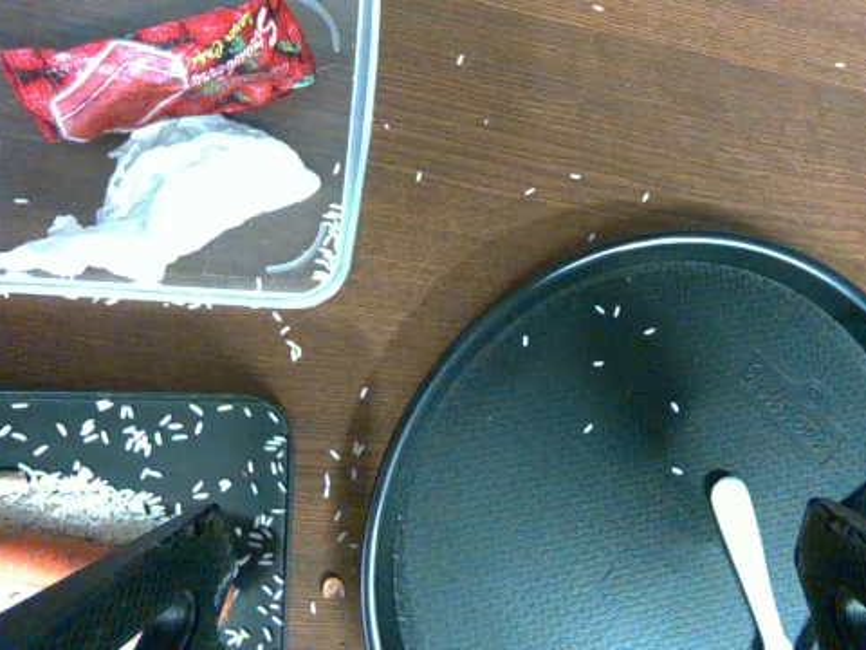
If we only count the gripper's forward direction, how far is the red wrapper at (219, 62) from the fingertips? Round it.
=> 0.24 m ahead.
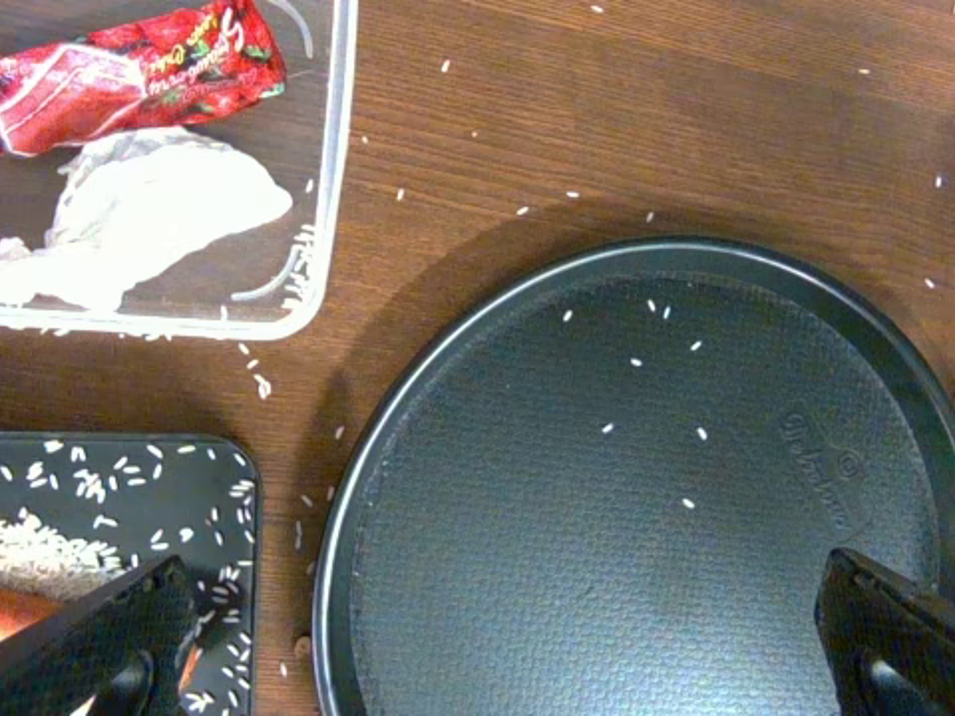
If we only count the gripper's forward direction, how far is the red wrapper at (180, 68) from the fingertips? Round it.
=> 0.24 m ahead.
